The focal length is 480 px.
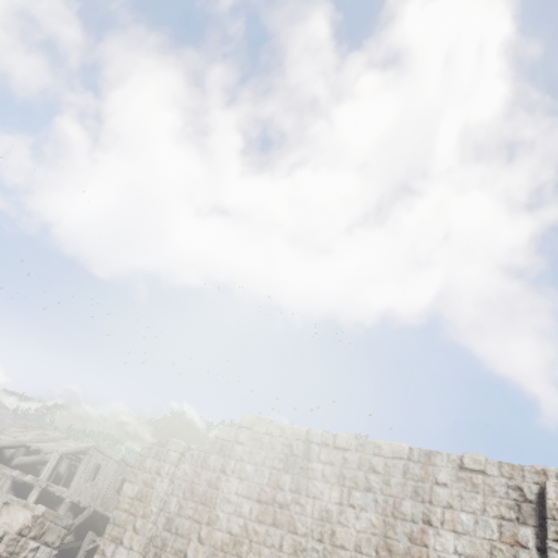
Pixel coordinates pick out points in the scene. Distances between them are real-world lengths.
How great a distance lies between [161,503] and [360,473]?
5.10m

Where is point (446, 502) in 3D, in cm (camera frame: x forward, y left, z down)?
(994, -338, 467)

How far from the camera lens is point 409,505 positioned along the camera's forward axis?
33.2 feet

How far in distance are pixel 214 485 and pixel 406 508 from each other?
185 inches

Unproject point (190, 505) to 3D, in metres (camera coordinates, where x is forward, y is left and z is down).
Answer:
(11.76, 2.31, 5.83)

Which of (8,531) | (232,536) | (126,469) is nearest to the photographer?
(232,536)

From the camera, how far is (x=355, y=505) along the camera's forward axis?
10509mm

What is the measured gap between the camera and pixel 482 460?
1025 cm

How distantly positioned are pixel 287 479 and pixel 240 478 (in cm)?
122

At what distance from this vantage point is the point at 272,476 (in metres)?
11.6

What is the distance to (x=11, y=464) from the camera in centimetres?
2556

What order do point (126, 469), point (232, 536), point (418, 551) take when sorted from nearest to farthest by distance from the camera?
point (418, 551)
point (232, 536)
point (126, 469)

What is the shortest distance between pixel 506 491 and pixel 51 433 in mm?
27852

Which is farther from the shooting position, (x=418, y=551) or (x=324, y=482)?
(x=324, y=482)

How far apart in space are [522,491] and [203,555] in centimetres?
705

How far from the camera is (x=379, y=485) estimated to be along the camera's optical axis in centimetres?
1060

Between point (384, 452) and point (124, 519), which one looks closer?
point (384, 452)

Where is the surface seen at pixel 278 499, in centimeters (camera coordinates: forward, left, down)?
(1115, 8, 530)

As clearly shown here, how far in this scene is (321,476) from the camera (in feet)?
36.7

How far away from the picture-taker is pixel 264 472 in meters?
11.7

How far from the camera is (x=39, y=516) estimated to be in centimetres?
1356

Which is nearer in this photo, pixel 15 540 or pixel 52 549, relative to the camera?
pixel 15 540

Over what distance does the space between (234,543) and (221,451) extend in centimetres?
232
